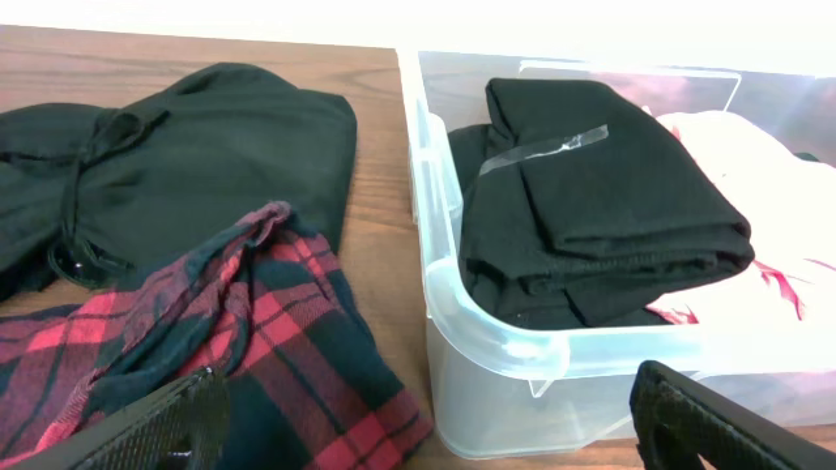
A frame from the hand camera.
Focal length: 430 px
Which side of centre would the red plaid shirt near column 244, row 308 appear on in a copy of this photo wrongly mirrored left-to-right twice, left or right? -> left
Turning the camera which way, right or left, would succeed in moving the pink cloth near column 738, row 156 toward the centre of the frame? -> right
